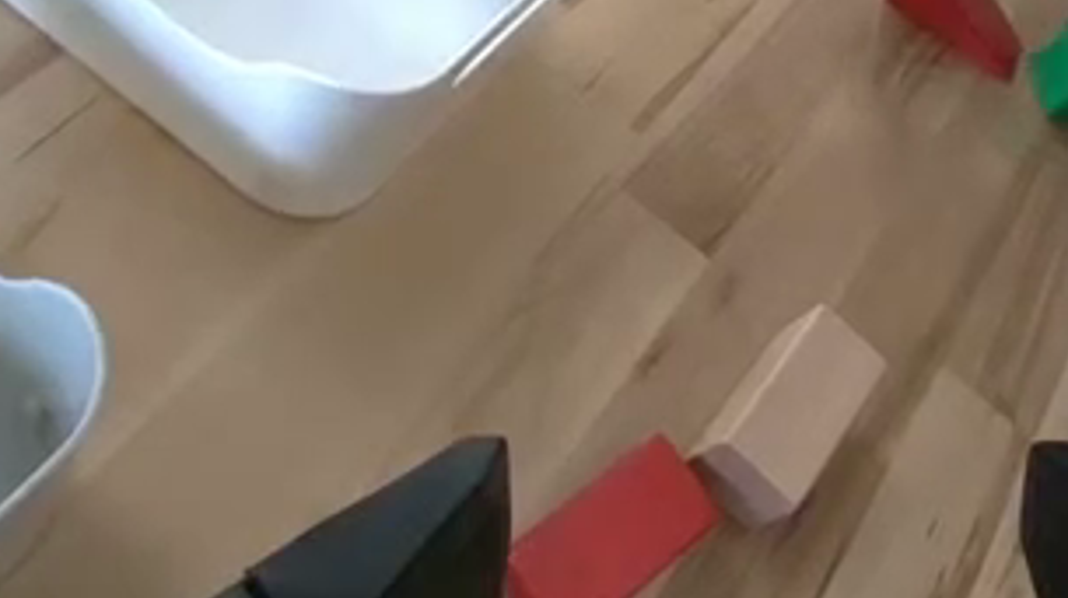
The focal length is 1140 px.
<question>After rotating the image a quarter turn to the right, would the wood block at [796, 400] sit above or below the red block at [632, 519]?
[a] below
[b] above</question>
<answer>[a] below</answer>
<question>Which way should the camera pan to bring the wood block at [796, 400] to the middle of the frame: left or right?
[a] right
[b] left</question>
<answer>[a] right</answer>
